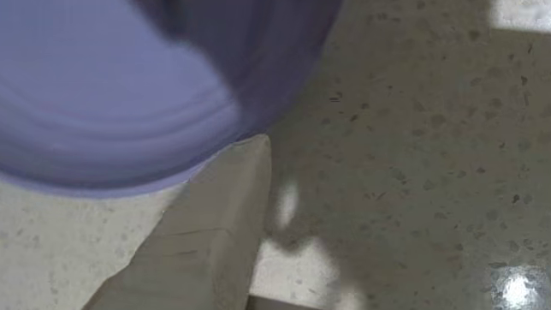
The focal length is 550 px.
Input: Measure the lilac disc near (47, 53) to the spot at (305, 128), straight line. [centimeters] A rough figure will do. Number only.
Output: 9
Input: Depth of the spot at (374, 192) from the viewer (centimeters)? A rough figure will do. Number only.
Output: 19
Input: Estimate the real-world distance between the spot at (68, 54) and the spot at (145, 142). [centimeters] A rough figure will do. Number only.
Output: 4
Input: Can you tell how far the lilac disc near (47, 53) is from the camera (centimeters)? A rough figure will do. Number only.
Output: 21
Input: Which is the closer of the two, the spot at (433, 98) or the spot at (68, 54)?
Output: spot at (433, 98)
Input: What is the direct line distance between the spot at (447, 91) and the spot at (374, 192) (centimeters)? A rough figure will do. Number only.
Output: 4
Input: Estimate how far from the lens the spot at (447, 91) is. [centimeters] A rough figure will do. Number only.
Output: 17
